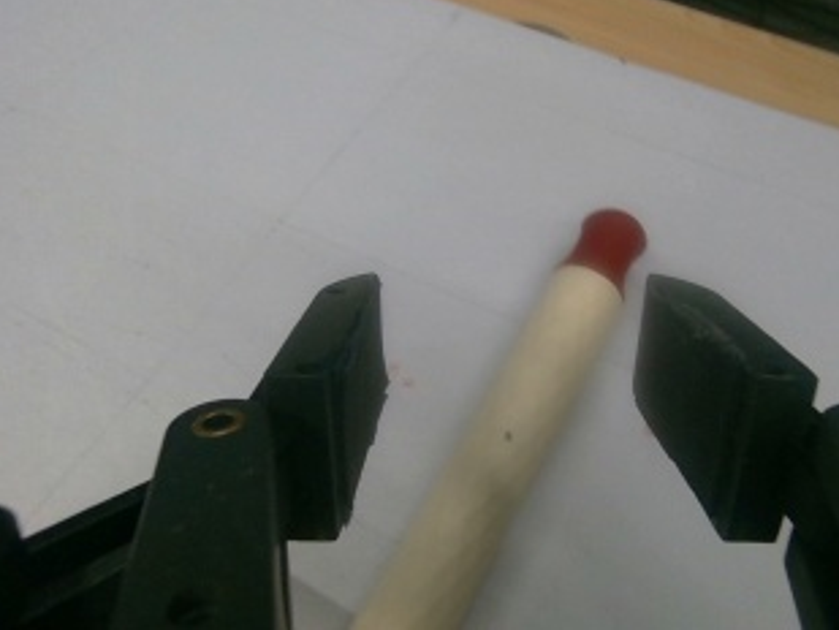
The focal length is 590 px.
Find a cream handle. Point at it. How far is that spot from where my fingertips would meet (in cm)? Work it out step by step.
Where the fingertips would meet: pixel (510, 338), depth ≈ 11.2 cm
Cream handle: pixel (528, 386), depth ≈ 15.8 cm
Ahead = object depth - fingertip depth = 15.8 - 11.2 = 4.6 cm
Right of the fingertips ≈ 0.8 cm
Down from the fingertips ≈ 1.6 cm
Total distance = sqrt(ahead^2 + right^2 + down^2) = sqrt(4.6^2 + 0.8^2 + 1.6^2) = 4.9 cm
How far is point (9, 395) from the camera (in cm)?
16.1
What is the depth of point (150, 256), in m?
0.189
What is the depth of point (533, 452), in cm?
15.1
